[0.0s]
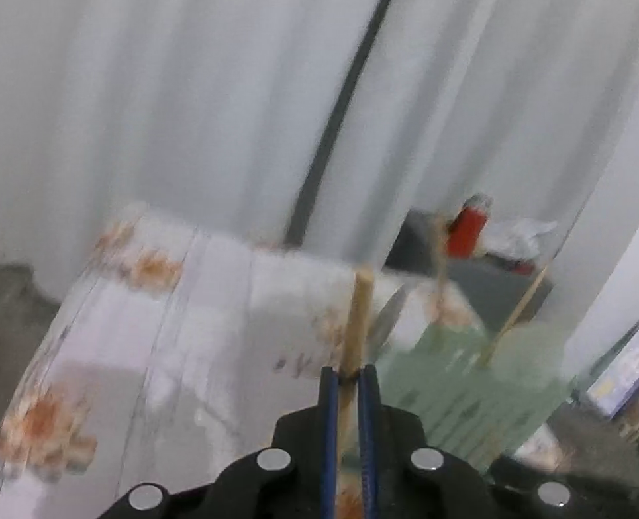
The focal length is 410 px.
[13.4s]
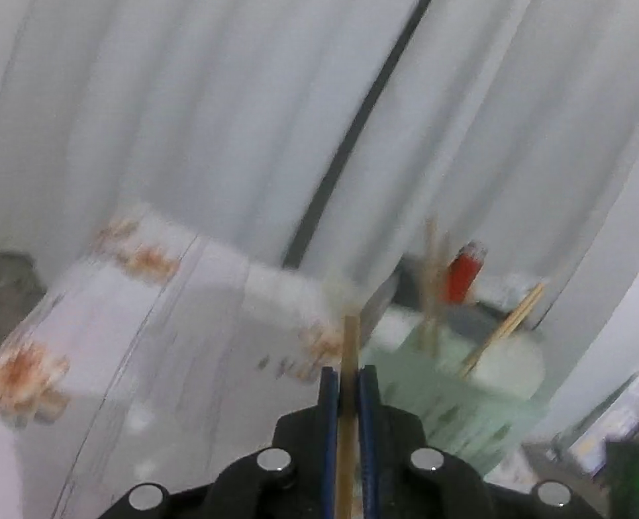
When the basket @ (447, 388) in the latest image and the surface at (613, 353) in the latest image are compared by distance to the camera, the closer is the basket @ (447, 388) in the latest image.
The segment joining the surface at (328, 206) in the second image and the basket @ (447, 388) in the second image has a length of 815 mm.
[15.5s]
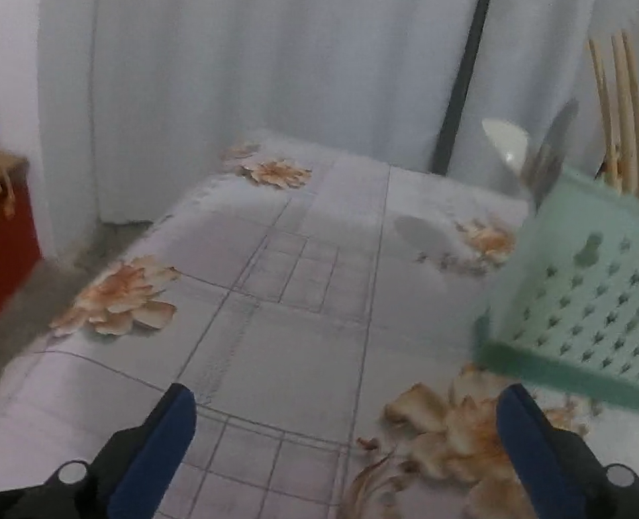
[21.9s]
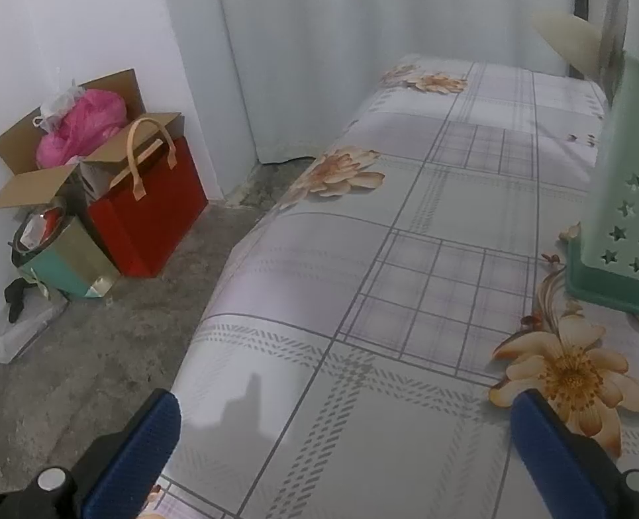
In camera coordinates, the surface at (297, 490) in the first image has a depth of 74 mm.
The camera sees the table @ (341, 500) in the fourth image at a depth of 142 mm.
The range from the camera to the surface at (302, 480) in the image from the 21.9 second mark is 150 mm.
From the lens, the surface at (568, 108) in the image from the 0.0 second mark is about 1197 mm away.
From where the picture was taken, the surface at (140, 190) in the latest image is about 934 mm away.
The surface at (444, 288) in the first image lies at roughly 759 mm from the camera.
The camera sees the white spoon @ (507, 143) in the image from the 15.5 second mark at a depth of 227 mm.
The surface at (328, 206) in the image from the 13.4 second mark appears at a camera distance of 1066 mm.
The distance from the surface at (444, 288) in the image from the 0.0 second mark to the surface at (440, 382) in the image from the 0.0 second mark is 499 mm.
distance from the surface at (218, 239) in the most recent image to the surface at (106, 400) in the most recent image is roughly 519 mm
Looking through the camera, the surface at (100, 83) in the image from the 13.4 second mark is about 828 mm away.
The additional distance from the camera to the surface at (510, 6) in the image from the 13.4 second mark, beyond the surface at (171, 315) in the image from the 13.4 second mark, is 476 mm.
